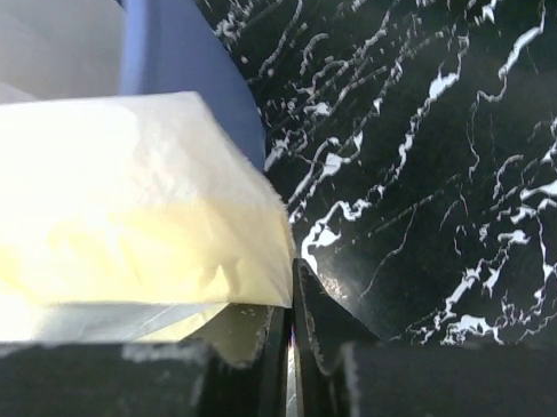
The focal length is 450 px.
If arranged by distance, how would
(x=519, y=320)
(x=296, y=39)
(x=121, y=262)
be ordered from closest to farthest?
(x=121, y=262) → (x=519, y=320) → (x=296, y=39)

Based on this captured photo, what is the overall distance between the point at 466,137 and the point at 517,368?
0.36 m

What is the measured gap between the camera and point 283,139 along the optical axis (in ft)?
1.27

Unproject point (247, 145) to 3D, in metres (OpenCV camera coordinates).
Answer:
(-0.022, -0.045, 0.321)

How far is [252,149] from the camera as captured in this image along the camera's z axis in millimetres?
336

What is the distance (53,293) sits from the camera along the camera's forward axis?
99 mm

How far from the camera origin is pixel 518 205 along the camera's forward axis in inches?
13.74

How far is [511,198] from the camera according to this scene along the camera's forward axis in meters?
0.35

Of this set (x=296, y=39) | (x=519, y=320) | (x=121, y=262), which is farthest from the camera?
(x=296, y=39)

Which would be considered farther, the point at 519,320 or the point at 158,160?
the point at 519,320

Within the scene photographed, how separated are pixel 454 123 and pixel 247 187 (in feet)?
1.01

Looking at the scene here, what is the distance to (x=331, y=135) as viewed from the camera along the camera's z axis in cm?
37.9

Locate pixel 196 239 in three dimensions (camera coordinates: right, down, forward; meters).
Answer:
(-0.017, 0.006, 0.093)

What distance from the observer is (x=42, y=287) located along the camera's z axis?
9.8 centimetres

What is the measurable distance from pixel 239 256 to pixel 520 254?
32.3 centimetres

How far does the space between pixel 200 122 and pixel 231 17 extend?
33.3 centimetres

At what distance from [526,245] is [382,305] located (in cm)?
12.4

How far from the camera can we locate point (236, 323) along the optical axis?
0.09m

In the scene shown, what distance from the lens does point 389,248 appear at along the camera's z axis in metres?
0.37

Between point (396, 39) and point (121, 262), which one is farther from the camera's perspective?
point (396, 39)

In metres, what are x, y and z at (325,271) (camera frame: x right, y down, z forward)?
(0.040, 0.053, 0.377)

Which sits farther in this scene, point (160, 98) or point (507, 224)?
point (507, 224)

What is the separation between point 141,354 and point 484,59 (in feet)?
1.28
